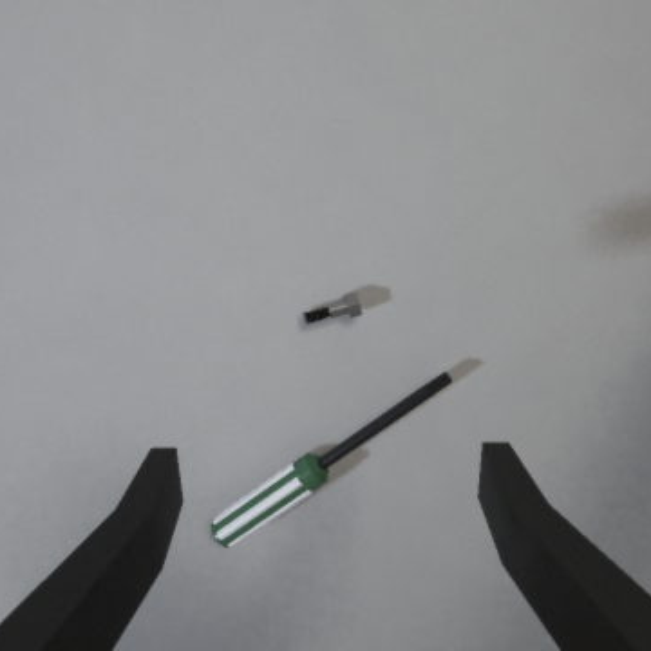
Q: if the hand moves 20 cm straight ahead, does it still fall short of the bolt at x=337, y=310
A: No.
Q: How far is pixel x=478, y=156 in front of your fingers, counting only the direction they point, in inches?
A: Approx. 4.2 in.
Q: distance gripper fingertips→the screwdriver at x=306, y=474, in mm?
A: Approx. 134 mm.
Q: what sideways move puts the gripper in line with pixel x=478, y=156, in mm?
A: Right by 54 mm.
